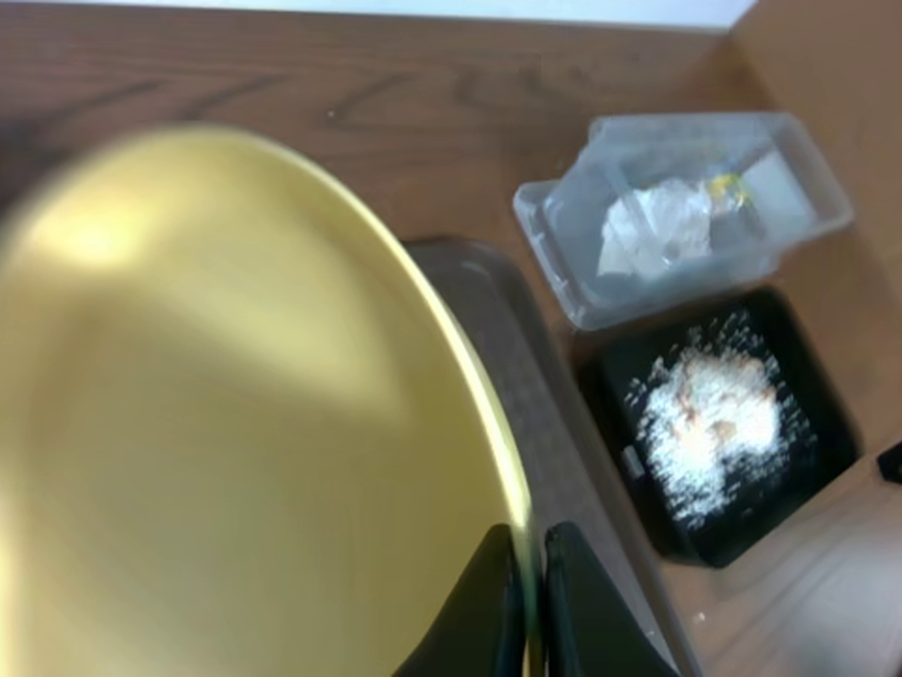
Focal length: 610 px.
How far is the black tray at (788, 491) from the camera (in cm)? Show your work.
Real size ~ 19.4 cm
Edges: (675, 322), (771, 528)
Size in pixels = sqrt((771 - 675)**2 + (528 - 322)**2) = 227 px
Distance from the camera = focal length * real size / size in pixels = 610 * 19.4 / 227 = 52.1 cm
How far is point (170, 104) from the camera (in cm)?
40.0
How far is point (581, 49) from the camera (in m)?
0.674
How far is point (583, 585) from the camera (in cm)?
6.9
